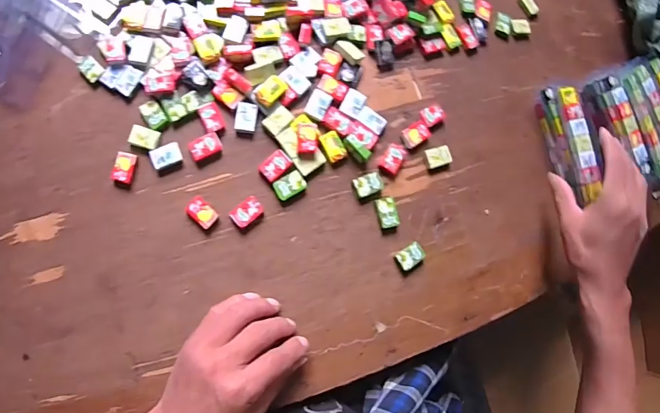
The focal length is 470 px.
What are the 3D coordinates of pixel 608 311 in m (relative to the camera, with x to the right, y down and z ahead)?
(0.253, 0.092, 0.359)

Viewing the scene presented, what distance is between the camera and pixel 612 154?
1.238ft

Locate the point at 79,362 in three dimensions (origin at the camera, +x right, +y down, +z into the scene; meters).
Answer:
(-0.218, 0.140, 0.353)

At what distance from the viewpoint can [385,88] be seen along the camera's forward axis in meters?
0.436

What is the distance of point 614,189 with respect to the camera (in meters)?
0.364

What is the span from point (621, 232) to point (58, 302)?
1.646 feet

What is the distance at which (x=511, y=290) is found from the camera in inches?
17.51

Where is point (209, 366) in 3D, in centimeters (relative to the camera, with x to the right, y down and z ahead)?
(-8.5, 11.7, 31.7)

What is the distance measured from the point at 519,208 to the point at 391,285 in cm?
16.2

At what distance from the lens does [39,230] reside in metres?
0.355

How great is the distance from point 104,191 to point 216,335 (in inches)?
6.31

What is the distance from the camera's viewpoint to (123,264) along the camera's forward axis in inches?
14.63

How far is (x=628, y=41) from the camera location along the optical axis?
0.518 m

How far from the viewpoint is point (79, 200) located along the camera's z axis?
36.6 centimetres

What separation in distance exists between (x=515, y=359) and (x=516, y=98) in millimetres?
345

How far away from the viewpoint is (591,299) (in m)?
0.370

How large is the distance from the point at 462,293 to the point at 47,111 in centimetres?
42.8
